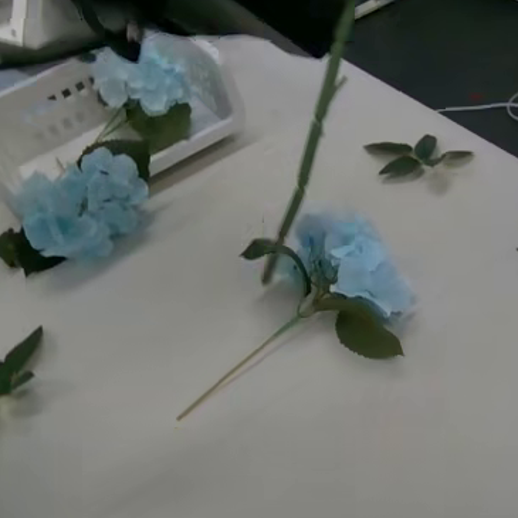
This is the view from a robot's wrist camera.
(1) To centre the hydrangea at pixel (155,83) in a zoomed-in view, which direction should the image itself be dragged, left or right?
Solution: right
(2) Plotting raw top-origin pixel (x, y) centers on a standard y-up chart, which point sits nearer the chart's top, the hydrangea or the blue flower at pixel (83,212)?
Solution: the blue flower
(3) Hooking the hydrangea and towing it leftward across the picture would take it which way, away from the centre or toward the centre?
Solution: away from the centre
